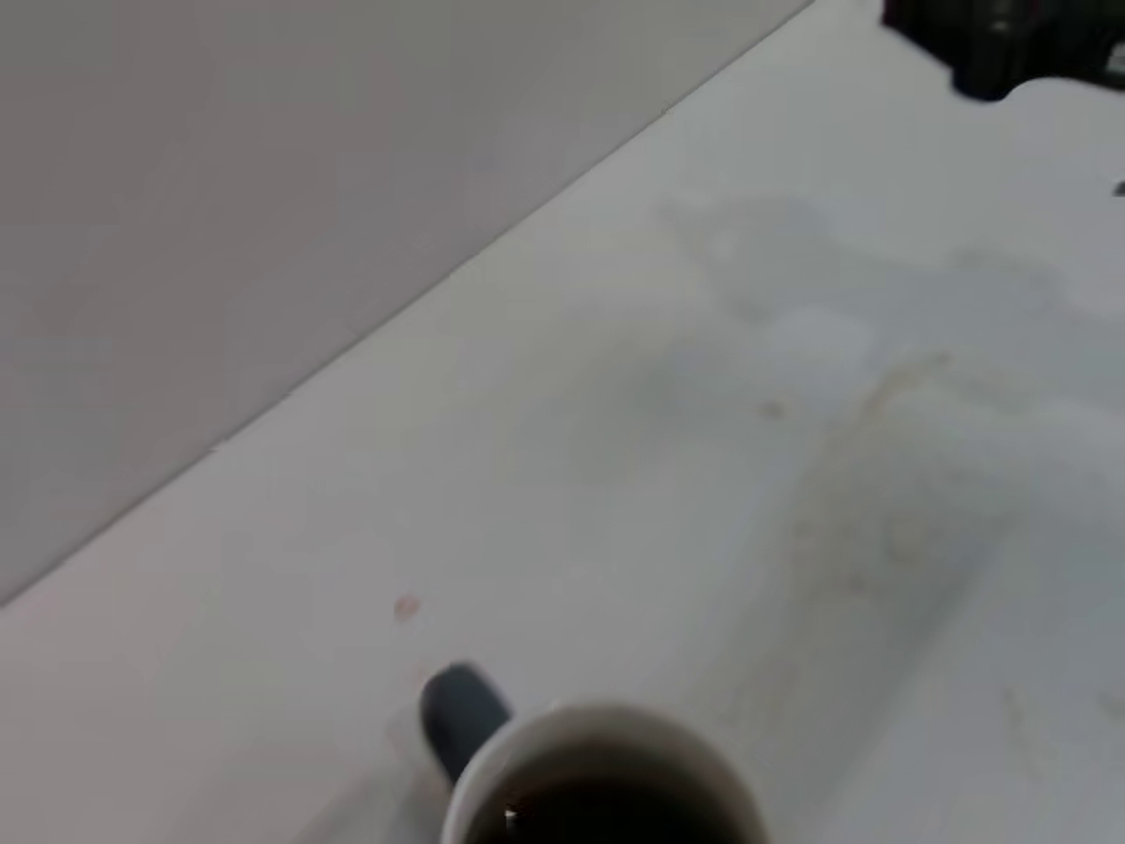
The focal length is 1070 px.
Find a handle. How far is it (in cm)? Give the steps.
Location: (459, 713)
Endpoints: (429, 747), (486, 679)
Apparent size = √((486 − 429)² + (747 − 679)²) = 89 px
Real size ≈ 2.9 cm
Distance from the camera = focal length × real size / apparent size = 1070 × 2.9 / 89 = 34.9 cm
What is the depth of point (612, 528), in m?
0.43
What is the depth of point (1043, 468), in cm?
44.4
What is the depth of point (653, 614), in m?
0.40
